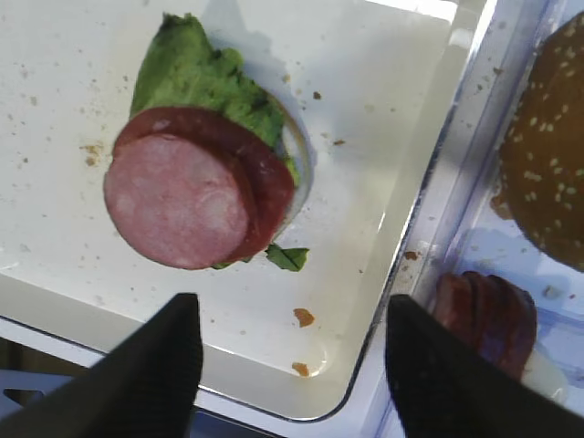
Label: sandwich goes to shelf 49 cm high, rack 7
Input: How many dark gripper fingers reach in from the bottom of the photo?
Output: There are two dark gripper fingers.
Input: Order the point at [542, 320] and the pink meat patty at [178, 200] by distance to the camera: which is closest?
Output: The pink meat patty at [178, 200].
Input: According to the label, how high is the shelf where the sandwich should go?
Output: The shelf is 49 cm high.
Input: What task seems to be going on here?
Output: Assembling a sandwich
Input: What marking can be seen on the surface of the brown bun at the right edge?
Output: It is dotted with small, pale, seed-like specks.
